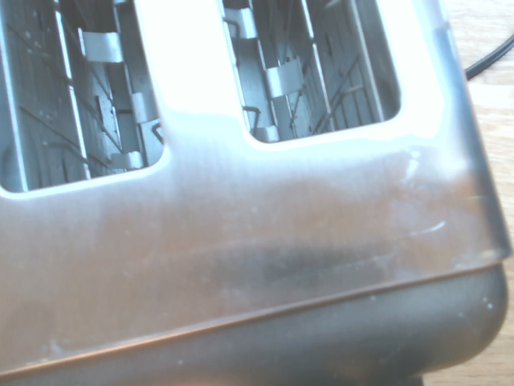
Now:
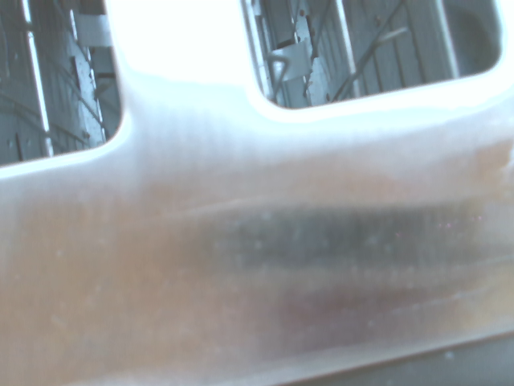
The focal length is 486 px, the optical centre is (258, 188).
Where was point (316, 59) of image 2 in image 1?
[300, 97]
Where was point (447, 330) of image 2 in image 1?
[368, 280]
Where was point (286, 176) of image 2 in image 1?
[267, 185]
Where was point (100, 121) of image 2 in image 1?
[120, 149]
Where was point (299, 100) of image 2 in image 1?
[287, 130]
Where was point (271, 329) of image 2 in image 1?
[258, 280]
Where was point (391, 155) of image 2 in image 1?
[332, 171]
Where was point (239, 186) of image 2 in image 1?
[237, 191]
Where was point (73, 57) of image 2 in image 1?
[97, 96]
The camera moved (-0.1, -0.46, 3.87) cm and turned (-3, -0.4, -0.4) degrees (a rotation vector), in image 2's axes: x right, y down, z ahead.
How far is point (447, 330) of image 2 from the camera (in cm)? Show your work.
Match in image 1: (368, 280)
Lens distortion: small
Corrected for the turn = (368, 280) rotated by (3, 0.4, 0.4) degrees = (370, 255)
Parallax in x = 370 − 447 = -77 px
Pixels from centre = 370 − 258 = 112 px
Depth = (focal length × move right − pixels from centre × move ahead) / parallax = (486 × (-0.1) − 112 × 3.87) / (-77) = (-48.6 − 433.44) / (-77) = -482.04 / (-77) = 6.3 cm
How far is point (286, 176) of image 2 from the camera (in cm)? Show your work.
Match in image 1: (267, 185)
Lens distortion: small
Corrected for the turn = (267, 185) rotated by (3, 0.4, 0.4) degrees = (271, 160)
Parallax in y = 160 − 176 = -16 px
Pixels from centre = 160 − 188 = -28 px
Depth = (focal length × move down − pixels from centre × move ahead) / parallax = (486 × (-0.46) − (-28) × 3.87) / (-16) = (-223.56 − (-108.36)) / (-16) = -115.2 / (-16) = 7.2 cm
